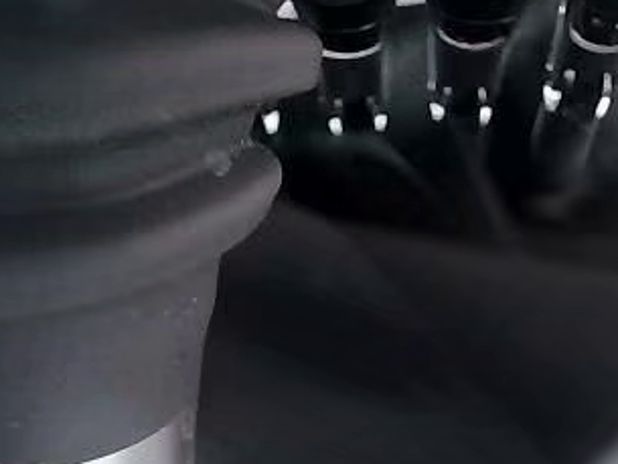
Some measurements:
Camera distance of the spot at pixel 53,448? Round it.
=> Approximately 6 cm
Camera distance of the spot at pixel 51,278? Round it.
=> Approximately 6 cm
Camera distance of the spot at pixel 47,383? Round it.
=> Approximately 6 cm
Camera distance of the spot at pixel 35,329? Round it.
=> Approximately 6 cm
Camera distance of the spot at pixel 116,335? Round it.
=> Approximately 6 cm
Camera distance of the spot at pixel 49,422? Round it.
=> Approximately 6 cm
